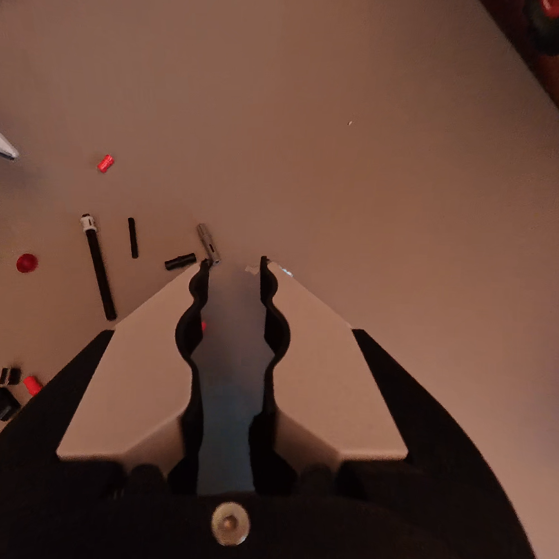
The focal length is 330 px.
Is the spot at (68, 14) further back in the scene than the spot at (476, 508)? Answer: Yep.
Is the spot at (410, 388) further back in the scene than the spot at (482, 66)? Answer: Nope.
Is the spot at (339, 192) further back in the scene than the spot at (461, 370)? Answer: Yep.
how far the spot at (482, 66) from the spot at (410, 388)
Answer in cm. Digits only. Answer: 20.9
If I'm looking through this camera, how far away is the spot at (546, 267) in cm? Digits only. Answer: 17.1
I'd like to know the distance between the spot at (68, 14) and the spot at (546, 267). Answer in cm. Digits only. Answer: 33.7
